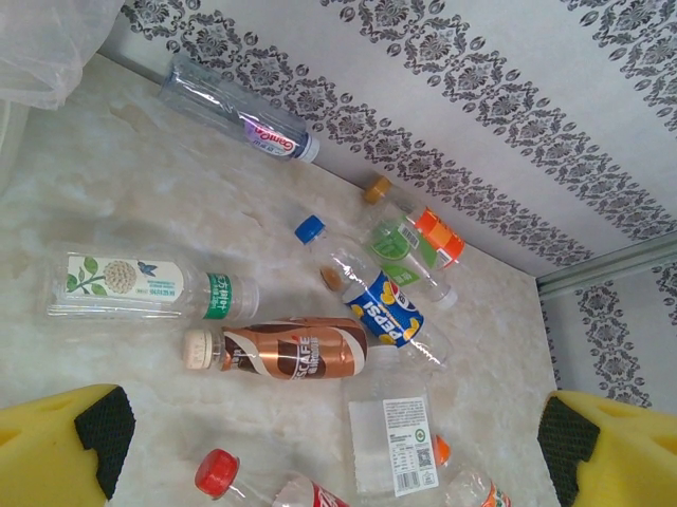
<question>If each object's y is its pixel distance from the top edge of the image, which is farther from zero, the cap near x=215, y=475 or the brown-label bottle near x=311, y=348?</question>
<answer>the cap</answer>
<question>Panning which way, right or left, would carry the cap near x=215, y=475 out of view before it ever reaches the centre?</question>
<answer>right</answer>
